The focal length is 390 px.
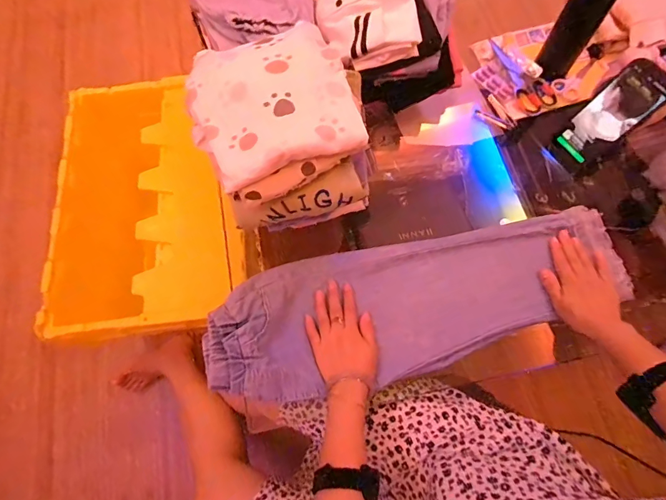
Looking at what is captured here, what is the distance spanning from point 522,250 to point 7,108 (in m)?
1.587

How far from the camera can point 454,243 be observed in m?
0.614

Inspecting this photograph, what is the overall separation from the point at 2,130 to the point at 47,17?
0.472 meters

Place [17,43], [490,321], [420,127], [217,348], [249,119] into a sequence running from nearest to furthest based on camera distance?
[249,119] < [217,348] < [490,321] < [420,127] < [17,43]

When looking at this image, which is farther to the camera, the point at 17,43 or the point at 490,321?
the point at 17,43

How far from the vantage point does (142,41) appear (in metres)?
1.421

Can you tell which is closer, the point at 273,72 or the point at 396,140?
the point at 273,72

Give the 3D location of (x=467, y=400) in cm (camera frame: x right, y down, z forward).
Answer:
(19.8, 22.2, 57.7)

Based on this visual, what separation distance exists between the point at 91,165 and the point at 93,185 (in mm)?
48

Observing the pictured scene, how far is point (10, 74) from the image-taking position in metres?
1.312

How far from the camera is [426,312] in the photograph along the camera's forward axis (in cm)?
59.0

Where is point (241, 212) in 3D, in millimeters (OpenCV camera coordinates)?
(-117, -48, 501)

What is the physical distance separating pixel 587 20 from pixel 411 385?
63.2cm

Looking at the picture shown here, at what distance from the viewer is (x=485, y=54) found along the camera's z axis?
0.729 meters

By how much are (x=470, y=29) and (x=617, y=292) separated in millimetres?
686

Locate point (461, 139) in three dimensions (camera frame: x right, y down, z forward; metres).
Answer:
(0.252, -0.216, 0.766)

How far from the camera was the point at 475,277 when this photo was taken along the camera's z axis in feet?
1.980

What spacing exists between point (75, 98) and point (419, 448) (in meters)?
0.976

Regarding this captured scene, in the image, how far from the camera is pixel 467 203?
78.9cm

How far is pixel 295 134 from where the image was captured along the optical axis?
42.5 centimetres

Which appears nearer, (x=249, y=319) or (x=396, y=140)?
(x=249, y=319)

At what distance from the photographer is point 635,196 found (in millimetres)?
683

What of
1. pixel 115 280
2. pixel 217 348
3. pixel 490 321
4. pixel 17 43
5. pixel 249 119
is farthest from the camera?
pixel 17 43
